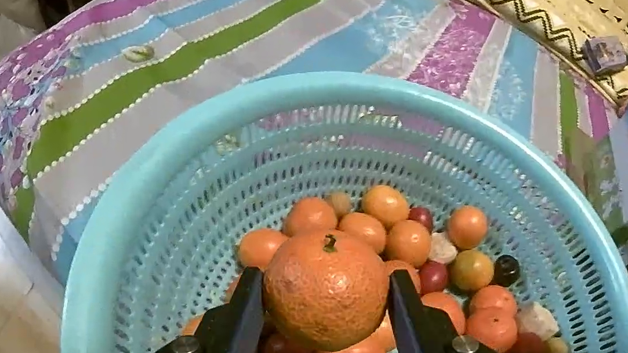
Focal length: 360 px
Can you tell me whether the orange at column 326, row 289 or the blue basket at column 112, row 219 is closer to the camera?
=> the orange
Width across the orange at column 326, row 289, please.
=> about 3.9 centimetres
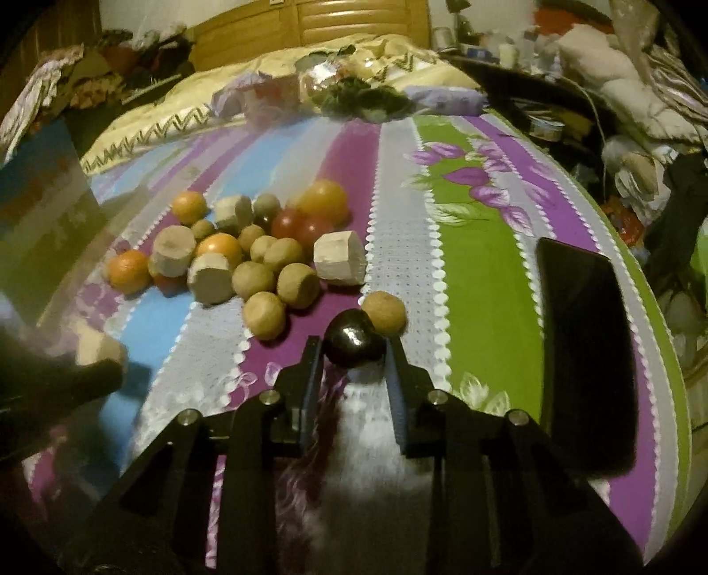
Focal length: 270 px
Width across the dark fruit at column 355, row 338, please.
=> about 2.5 centimetres
